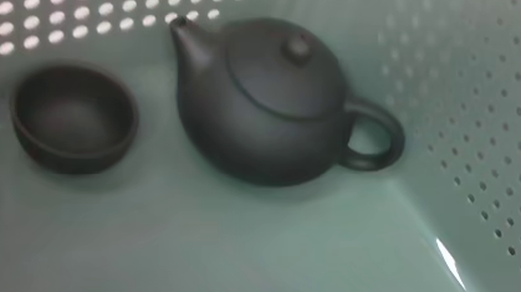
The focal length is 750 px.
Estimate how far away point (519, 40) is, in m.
0.29
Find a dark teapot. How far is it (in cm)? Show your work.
Location: (269, 109)
Edges: (178, 101), (373, 103)
Size in pixels = sqrt((373 - 178)^2 + (103 - 101)^2) = 195 px
Actual size: about 8.9 cm
Distance = focal length * actual size / size in pixels = 750 * 8.9 / 195 = 34.2 cm
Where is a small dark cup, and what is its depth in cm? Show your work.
Location: (72, 114)
Edges: (73, 65), (73, 173)
Size in pixels = 173 - 65 = 108 px
Actual size: about 4.5 cm
Distance = focal length * actual size / size in pixels = 750 * 4.5 / 108 = 31.2 cm
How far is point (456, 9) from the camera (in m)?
0.30
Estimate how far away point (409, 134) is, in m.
0.35
